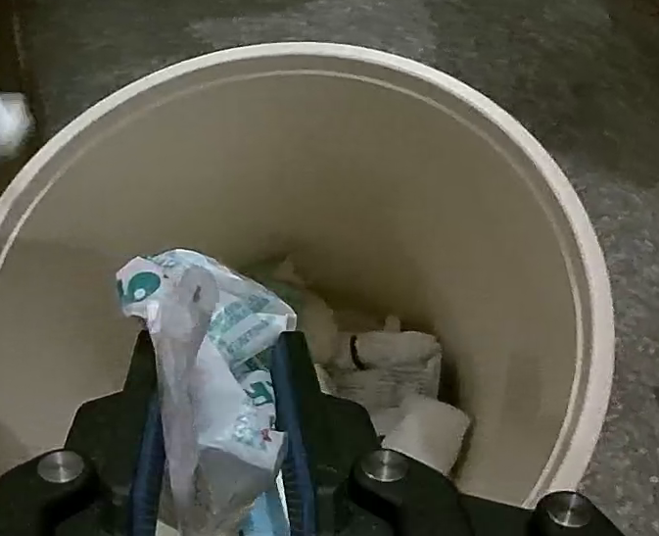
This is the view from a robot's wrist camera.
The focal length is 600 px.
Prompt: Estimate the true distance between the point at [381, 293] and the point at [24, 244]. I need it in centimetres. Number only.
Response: 24.6

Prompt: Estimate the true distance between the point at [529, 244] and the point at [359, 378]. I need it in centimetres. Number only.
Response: 19.4

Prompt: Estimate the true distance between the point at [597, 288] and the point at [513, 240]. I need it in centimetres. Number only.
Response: 6.4

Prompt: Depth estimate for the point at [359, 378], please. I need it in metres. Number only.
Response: 0.417

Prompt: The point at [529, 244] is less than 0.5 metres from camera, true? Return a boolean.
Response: True

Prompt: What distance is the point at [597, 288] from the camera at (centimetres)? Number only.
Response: 20.9

